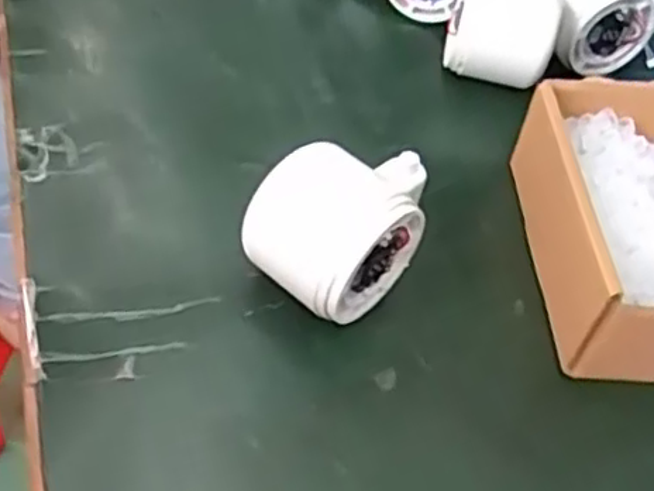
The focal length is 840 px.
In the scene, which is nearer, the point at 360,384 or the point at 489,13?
the point at 360,384

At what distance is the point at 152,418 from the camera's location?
11.96 inches

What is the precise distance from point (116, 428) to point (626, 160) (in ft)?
0.83

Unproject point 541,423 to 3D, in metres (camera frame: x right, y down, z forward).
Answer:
(0.085, 0.070, 0.332)

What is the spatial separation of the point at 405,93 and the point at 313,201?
0.533 feet

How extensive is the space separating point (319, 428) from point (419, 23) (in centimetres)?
28.8

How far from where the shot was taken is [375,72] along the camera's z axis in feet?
1.58

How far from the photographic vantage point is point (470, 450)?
0.32 meters

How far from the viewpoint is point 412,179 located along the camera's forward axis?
1.180 feet

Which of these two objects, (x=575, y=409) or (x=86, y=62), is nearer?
(x=575, y=409)

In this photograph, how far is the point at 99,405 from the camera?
0.992ft

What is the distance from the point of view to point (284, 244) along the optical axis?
0.33 metres

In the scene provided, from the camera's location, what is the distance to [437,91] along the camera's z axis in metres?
0.47

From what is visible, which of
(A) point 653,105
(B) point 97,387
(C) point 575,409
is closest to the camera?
(B) point 97,387

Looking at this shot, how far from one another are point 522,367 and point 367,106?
0.18 meters

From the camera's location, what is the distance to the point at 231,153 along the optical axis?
0.41 metres

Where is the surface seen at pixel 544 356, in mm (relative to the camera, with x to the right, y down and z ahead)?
(91, 46, 352)

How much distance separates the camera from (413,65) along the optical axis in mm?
485

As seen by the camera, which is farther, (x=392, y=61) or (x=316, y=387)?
(x=392, y=61)

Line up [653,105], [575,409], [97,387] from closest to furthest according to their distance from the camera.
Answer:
[97,387] < [575,409] < [653,105]

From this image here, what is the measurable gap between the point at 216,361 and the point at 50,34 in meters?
0.22

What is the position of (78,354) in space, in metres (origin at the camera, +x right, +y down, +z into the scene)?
(-0.092, 0.040, 0.314)

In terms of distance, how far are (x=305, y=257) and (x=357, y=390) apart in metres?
0.06
